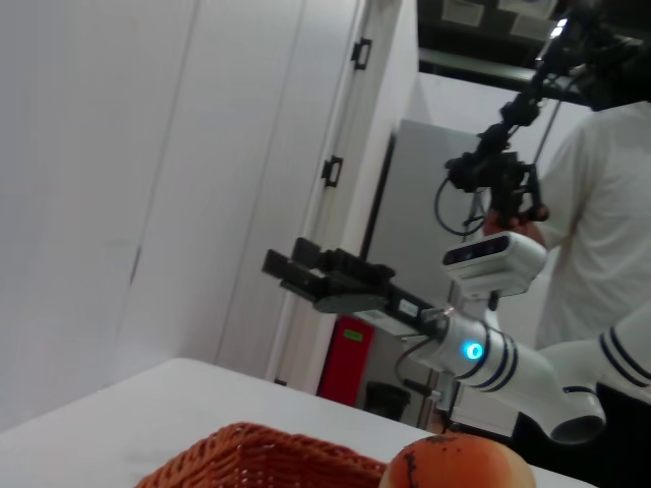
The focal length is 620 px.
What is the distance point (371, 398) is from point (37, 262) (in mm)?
1546

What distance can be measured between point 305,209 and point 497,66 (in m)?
1.80

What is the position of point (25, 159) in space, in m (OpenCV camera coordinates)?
(-0.213, -0.064, 0.456)

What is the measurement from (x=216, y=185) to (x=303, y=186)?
1.506ft

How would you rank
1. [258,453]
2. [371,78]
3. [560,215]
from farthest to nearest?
[371,78] → [560,215] → [258,453]

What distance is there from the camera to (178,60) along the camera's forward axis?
635mm

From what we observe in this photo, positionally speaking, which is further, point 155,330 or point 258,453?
point 155,330

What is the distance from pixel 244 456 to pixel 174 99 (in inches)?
14.73

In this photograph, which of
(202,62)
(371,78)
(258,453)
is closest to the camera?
(258,453)

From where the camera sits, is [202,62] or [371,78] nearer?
[202,62]

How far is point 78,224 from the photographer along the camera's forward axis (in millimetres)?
540

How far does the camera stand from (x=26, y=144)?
1.487 ft

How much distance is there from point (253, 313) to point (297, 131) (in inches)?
13.44

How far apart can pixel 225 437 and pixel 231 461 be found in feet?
0.06

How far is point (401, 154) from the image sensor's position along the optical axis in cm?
195.6

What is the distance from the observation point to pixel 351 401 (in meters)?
1.84

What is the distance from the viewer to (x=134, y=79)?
1.861 feet

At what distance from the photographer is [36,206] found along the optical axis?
1.580 feet

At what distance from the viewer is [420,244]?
1966mm

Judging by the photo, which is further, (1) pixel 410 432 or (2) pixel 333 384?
(2) pixel 333 384

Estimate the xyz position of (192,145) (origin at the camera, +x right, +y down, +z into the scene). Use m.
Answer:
(-0.145, -0.117, 0.717)

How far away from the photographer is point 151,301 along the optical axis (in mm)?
715

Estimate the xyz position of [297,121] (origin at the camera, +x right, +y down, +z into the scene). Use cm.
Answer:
(-3.7, -22.2, 109.6)
